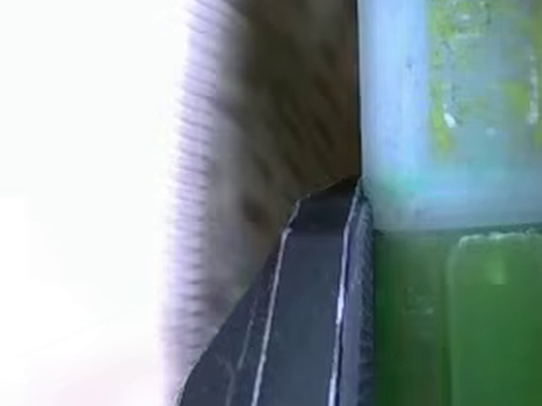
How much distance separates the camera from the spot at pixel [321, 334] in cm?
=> 6.6 centimetres
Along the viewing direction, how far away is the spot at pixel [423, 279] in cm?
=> 8.1 centimetres
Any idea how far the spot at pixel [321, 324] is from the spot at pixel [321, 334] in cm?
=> 0.1 centimetres
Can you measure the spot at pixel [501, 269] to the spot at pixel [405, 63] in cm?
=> 2.4 centimetres
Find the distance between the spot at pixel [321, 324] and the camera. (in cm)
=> 6.6 centimetres
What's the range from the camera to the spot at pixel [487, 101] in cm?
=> 7.9 centimetres
